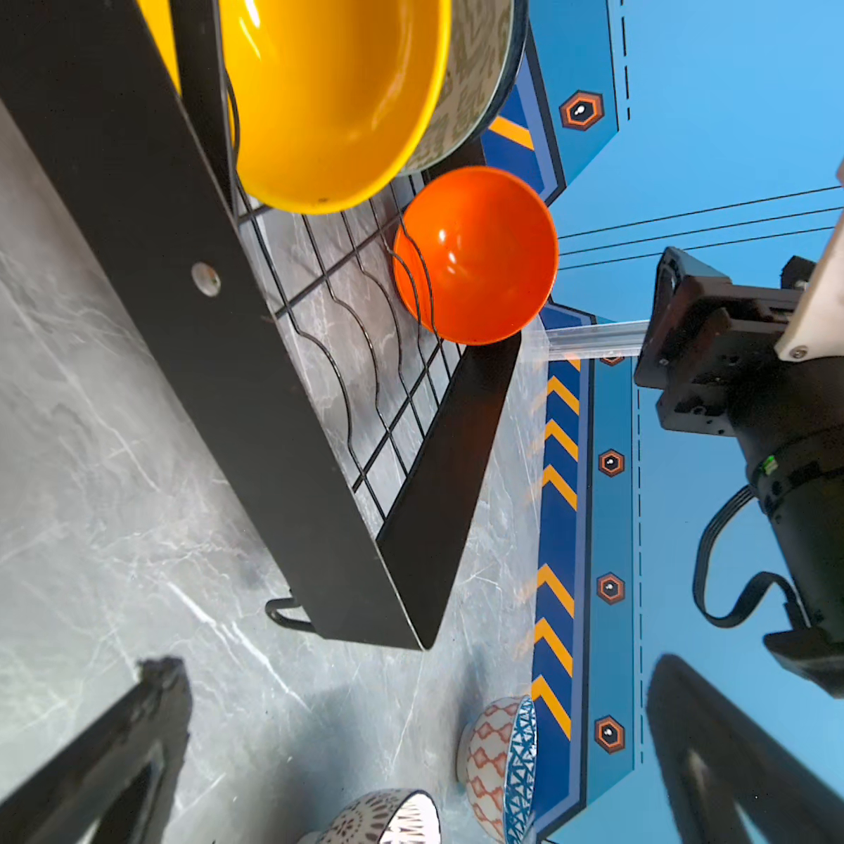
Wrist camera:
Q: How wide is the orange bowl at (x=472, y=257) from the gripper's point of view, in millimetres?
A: about 116 mm
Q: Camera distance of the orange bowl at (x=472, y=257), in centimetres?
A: about 33.7 cm
